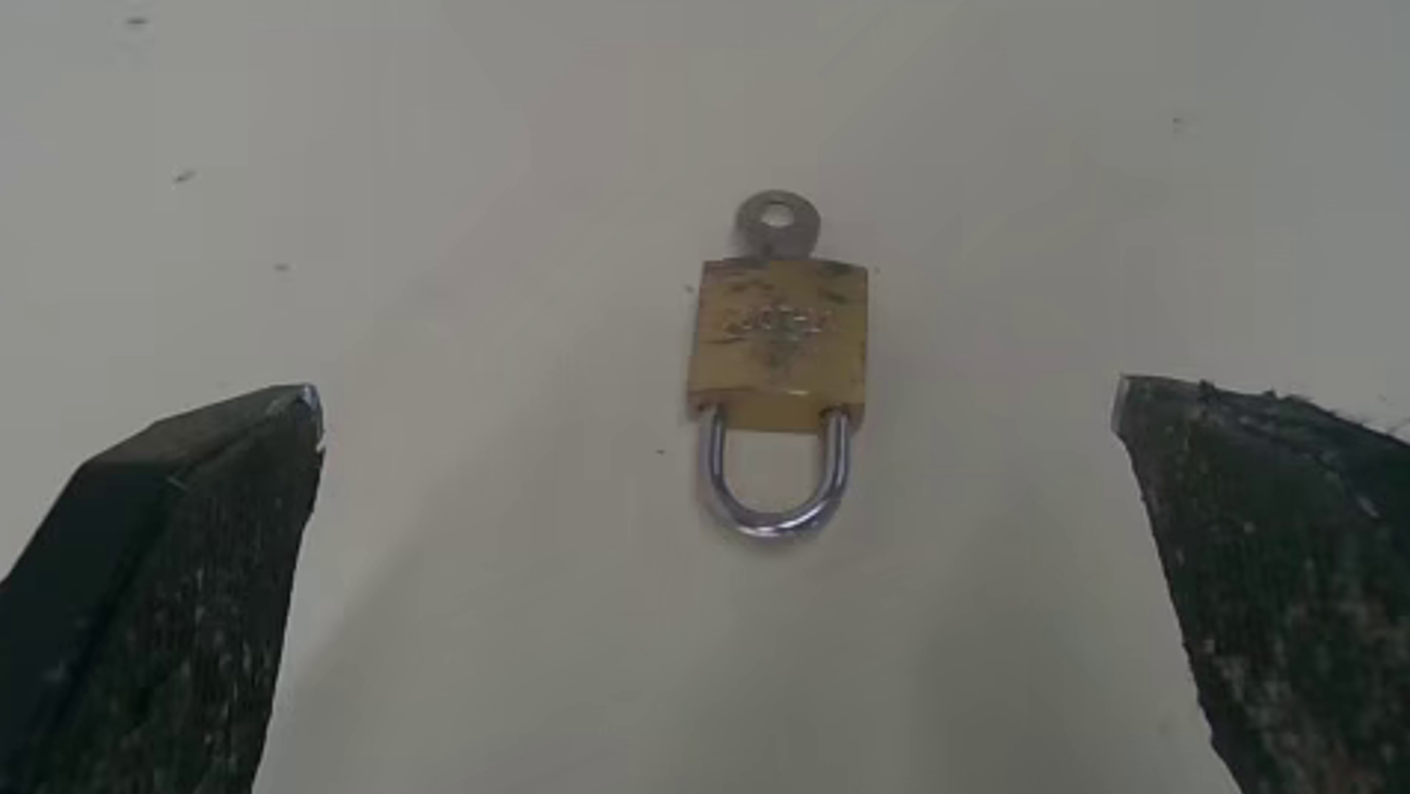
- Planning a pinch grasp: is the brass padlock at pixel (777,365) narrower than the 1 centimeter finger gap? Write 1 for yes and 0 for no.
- 0
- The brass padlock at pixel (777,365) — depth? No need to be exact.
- 16 centimeters
